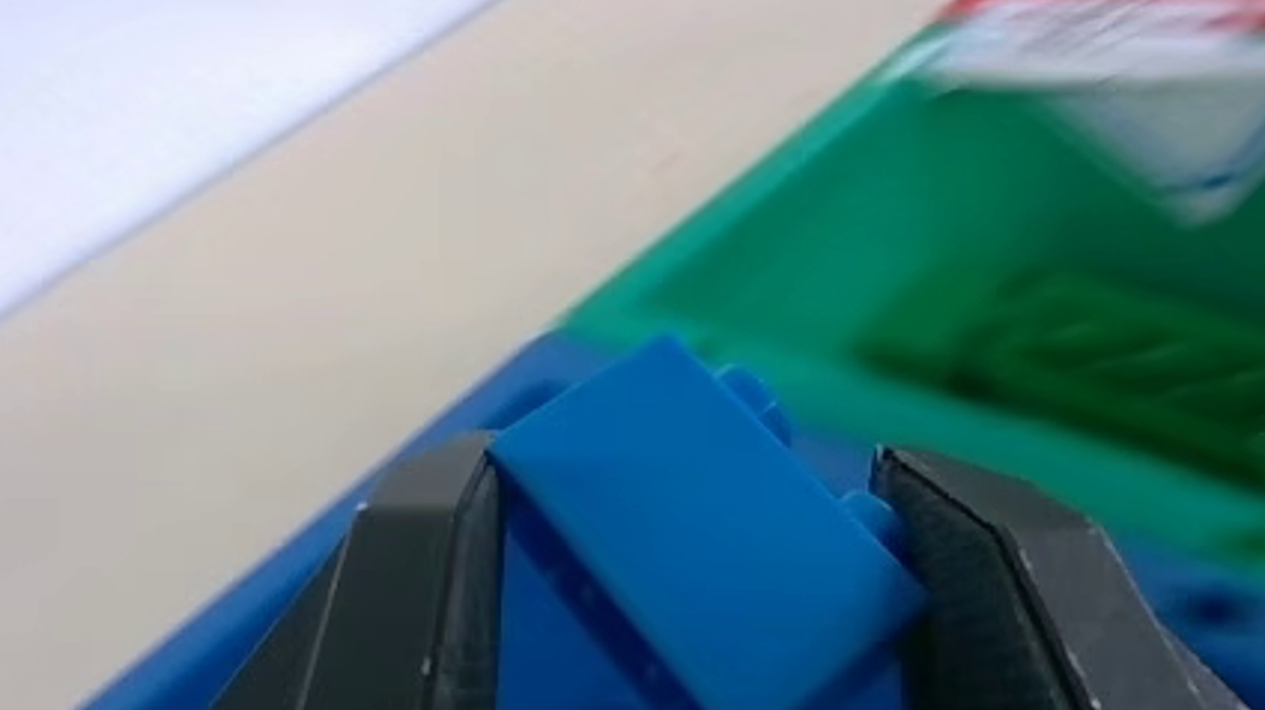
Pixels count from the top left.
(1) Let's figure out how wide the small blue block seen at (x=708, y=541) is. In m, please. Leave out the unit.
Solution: 0.020
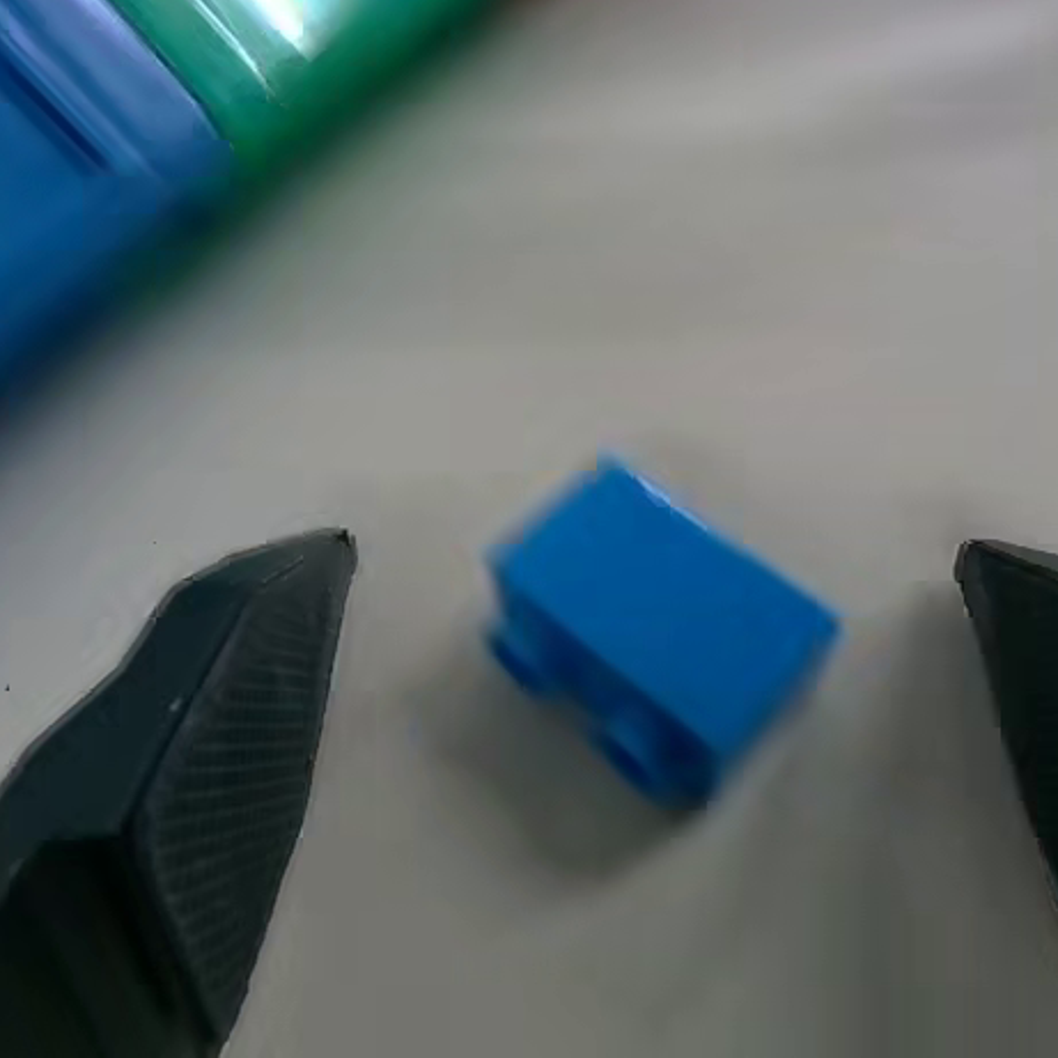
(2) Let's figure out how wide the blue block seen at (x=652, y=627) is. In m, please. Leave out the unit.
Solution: 0.035
